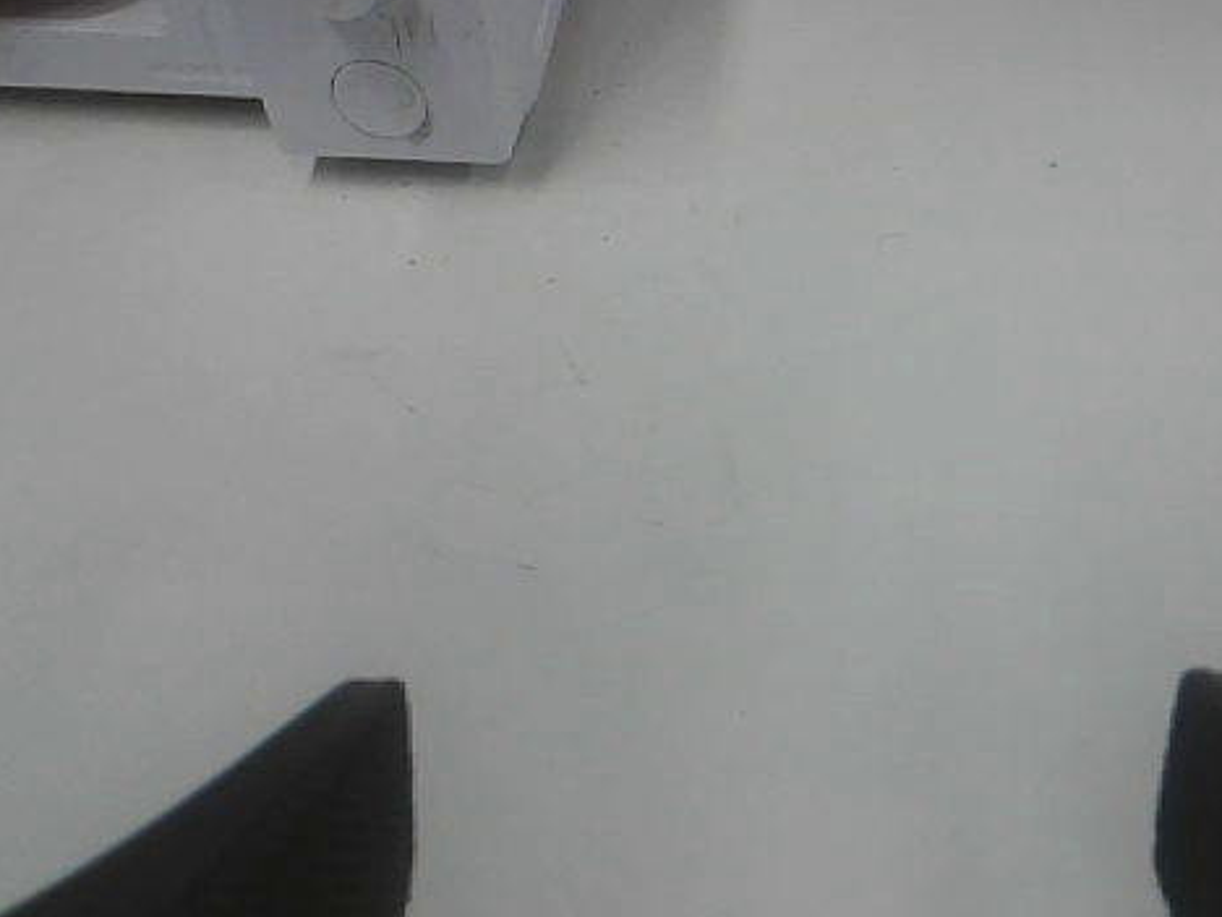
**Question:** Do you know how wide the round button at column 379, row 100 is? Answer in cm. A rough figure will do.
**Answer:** About 3 cm.

